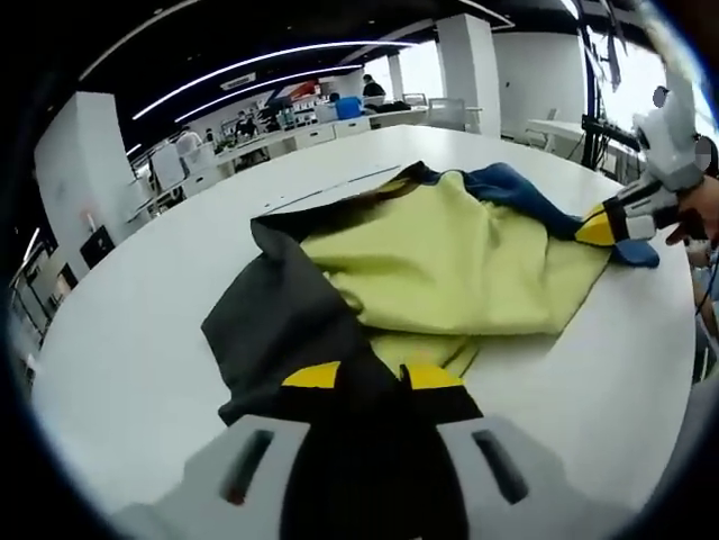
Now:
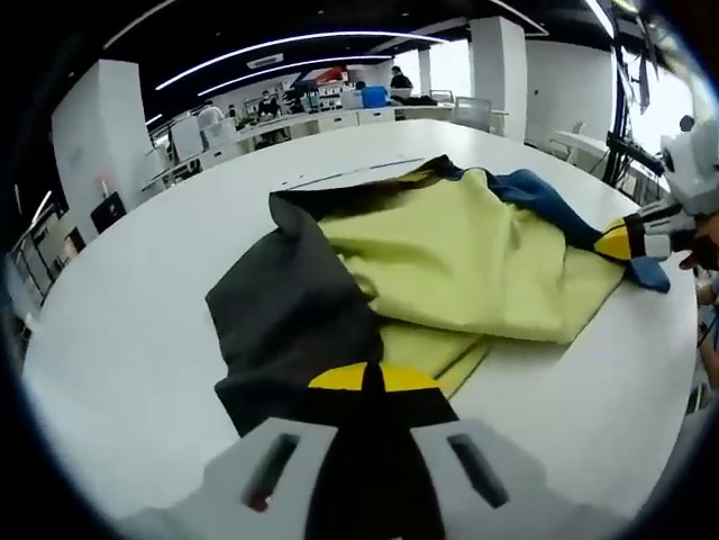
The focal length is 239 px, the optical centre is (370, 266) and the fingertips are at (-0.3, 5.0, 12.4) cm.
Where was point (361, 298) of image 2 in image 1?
[348, 312]
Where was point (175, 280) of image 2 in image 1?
[169, 312]
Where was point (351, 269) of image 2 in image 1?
[337, 285]
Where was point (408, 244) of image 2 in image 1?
[389, 256]
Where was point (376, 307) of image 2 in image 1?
[365, 319]
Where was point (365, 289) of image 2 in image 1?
[352, 304]
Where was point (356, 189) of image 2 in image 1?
[335, 206]
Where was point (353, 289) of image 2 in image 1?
[340, 305]
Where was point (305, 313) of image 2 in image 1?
[294, 332]
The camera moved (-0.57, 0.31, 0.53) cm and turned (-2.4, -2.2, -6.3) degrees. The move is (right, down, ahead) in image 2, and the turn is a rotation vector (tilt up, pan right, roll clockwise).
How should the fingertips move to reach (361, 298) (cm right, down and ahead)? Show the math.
Same point in image 1: (348, 312)
Lens distortion: small
Without the rotation = (348, 312) rotated by (2.4, 2.2, 6.3) degrees = (353, 299)
Disparity in x = 353 - 361 = -8 px, too small to triangulate
Depth ≈ 14.7 cm
Right of the camera = (x - centre x) × depth / focal length = (361 - 370) × 14.7 / 239 = -0.6 cm
Down from the camera = (y - centre y) × depth / focal length = (298 - 266) × 14.7 / 239 = 2.0 cm
Offset = (right, down, depth) - fingertips = (-0.6, 2.0, 14.7) - (-0.3, 5.0, 12.4) = (-0.3, -3.0, 2.3) cm
Would closing now pinch that exact spot? no
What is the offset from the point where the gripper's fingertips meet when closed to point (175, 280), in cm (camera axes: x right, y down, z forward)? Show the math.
Same point in image 1: (169, 312)
Lens distortion: too large to triangulate
Depth ≈ 21.3 cm
Right of the camera ≈ -23.1 cm
Down from the camera ≈ 1.7 cm
Offset = (right, down, depth) - fingertips = (-23.1, 1.7, 21.3) - (-0.3, 5.0, 12.4) = (-22.8, -3.3, 8.9) cm
Would closing now pinch that exact spot? no
